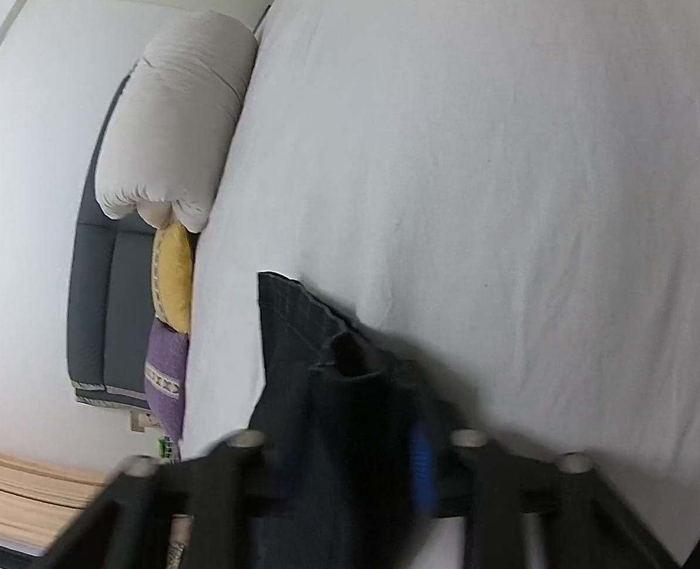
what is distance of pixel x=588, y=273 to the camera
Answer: About 0.094 metres
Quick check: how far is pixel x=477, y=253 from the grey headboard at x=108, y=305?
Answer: About 2.170 metres
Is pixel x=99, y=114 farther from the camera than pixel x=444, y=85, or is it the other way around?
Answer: Pixel x=99, y=114
